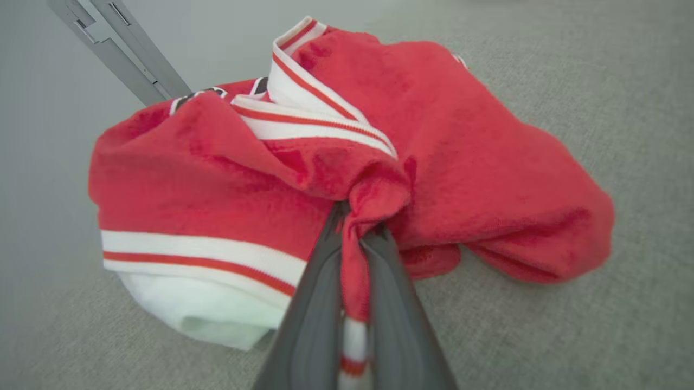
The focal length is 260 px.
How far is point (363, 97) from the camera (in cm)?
14.5
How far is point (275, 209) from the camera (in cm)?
10.6
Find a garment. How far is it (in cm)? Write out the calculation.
Location: (208, 206)
Edge pixels: (129, 289), (512, 114)
Size in the image = sqrt((512 - 129)**2 + (289 - 114)**2) = 421 px
Physical size ~ 17.8 cm
Distance = focal length * physical size / size in the image = 260 * 17.8 / 421 = 11.0 cm
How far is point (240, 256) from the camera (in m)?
0.102
